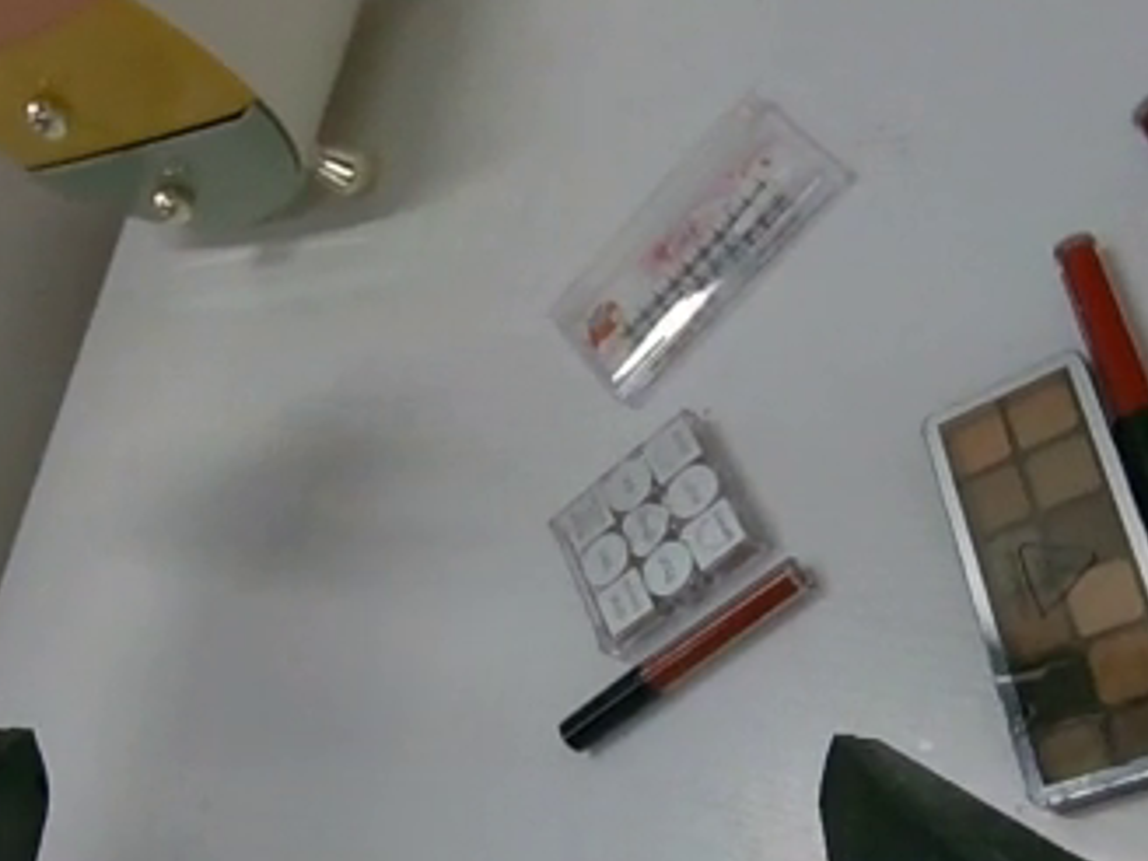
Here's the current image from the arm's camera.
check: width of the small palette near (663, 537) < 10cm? yes
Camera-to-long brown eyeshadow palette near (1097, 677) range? 37.5cm
